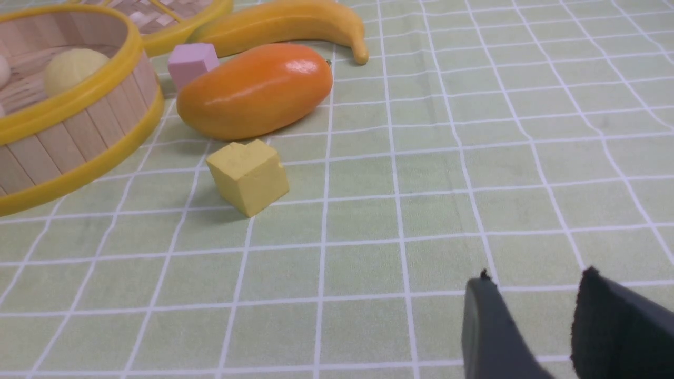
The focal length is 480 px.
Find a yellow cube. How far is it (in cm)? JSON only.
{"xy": [246, 169], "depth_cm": 30.6}
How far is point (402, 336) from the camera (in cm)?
24.7
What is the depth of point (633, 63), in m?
0.411
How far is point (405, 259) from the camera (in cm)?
28.3
